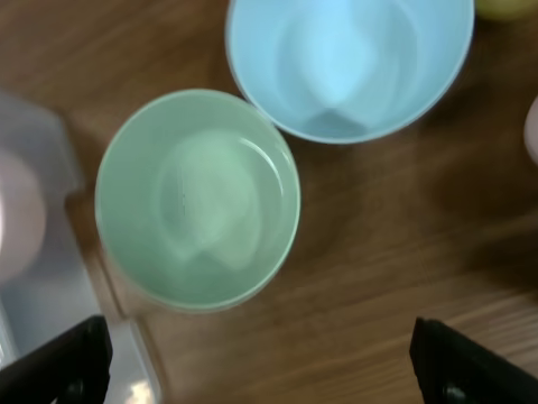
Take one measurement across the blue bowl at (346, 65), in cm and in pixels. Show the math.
Real span ≈ 11.1 cm
Edges: (233, 71), (457, 71)
Span in the image = 457 − 233 = 224 px
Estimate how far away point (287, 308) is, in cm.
23.4
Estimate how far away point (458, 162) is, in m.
0.214
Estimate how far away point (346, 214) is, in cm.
22.7
